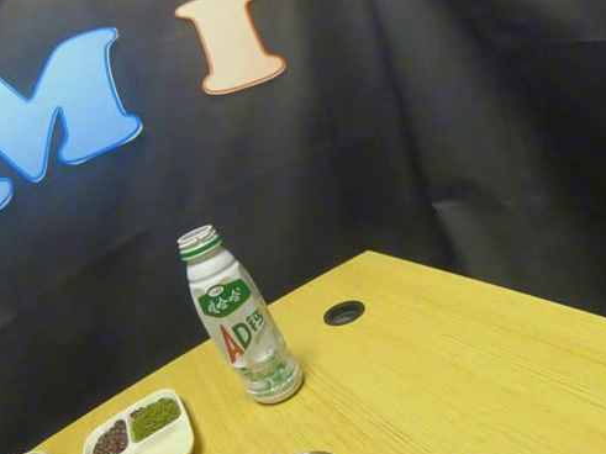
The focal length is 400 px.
What's the camera depth reading for the surface at (x=462, y=205) in centimeters? Leave out the unit. -> 77.2
Distance of the surface at (x=264, y=387) from the lens in centimeters? Leave out the unit. -> 36.3
Where along the depth axis is the surface at (x=312, y=73), counting from the camera in centimeters? Leave out the unit. -> 79.4
How far from the camera would you say the surface at (x=227, y=285) is in centimeters? Leave out the unit. -> 34.0
